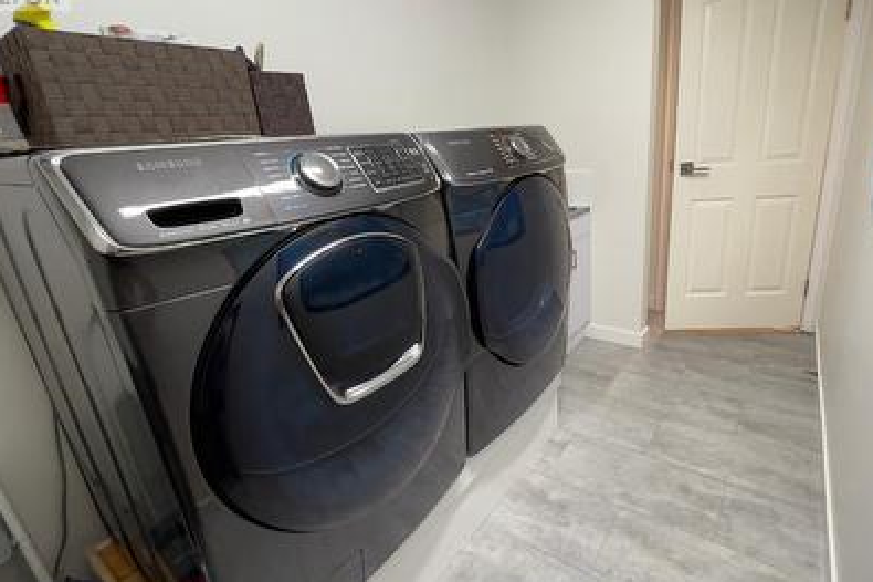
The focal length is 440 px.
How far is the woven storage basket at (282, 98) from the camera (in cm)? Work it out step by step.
Edge pixels: (281, 71), (281, 136)
True span ≈ 16.5 cm
Apparent span = 136 − 71 = 65 px
Depth = focal length × true span / apparent span = 440 × 16.5 / 65 = 111.7 cm
